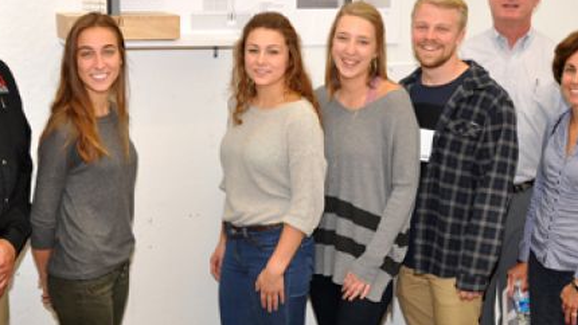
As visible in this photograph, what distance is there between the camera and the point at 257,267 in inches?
111

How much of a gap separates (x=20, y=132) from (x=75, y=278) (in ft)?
1.50

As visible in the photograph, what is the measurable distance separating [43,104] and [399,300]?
1447 millimetres

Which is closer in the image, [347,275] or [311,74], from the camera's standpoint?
[347,275]

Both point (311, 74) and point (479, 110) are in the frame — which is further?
point (311, 74)

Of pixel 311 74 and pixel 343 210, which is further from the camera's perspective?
pixel 311 74

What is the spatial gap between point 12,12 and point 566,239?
6.57 feet

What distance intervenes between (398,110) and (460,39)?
1.16ft

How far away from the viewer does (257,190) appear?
111 inches

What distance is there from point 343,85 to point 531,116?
79cm

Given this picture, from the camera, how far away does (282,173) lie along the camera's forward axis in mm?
2780

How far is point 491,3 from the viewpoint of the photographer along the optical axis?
3372 mm

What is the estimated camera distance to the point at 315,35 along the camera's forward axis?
348cm

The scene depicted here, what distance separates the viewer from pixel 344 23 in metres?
2.84

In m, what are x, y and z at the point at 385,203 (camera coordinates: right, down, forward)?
(0.31, 0.13, 2.87)

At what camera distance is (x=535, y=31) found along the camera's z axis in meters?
3.38

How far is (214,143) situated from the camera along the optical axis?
11.2 ft

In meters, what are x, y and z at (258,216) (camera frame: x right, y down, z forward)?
(-0.10, 0.17, 2.80)

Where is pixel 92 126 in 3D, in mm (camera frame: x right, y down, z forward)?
(-565, -102, 2564)

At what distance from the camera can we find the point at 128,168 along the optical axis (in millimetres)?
2688

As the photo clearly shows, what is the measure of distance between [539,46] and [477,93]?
59 centimetres
